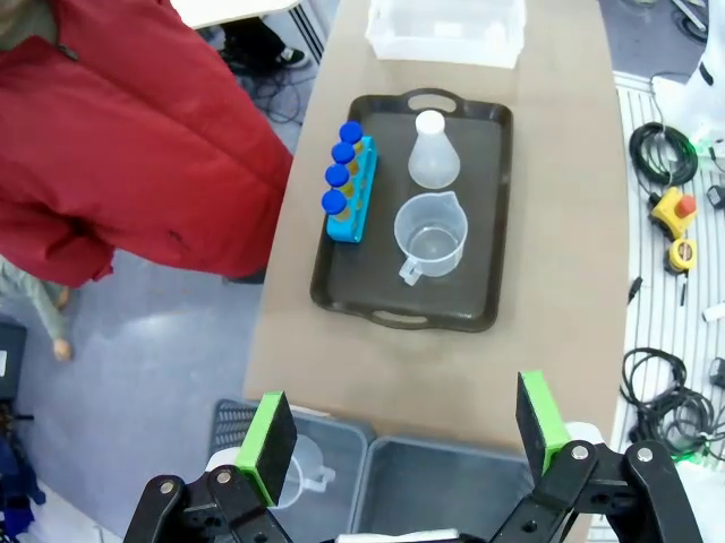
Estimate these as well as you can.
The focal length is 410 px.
Which is closer to the camera if you compare the surface at (126, 355) and the surface at (173, 157)?
A. the surface at (173, 157) B. the surface at (126, 355)

A

Please tell me the depth of the surface at (667, 240) as seen from the camera.
A. 15 centimetres B. 7 centimetres C. 32 centimetres D. 68 centimetres

D

Of the surface at (116, 353) and the surface at (349, 468), which is a longer way from the camera?
A. the surface at (116, 353) B. the surface at (349, 468)

A

Where along the depth axis is the surface at (32, 329), counting from the camera?
A. 109 centimetres B. 199 centimetres

B

Work out how far the surface at (22, 337) is from the camera's viewpoint.
A. 97 centimetres B. 196 centimetres C. 48 centimetres D. 24 centimetres

B

Say how far the surface at (116, 353) is from the surface at (667, 240).
A. 78 centimetres B. 224 centimetres C. 133 centimetres

B

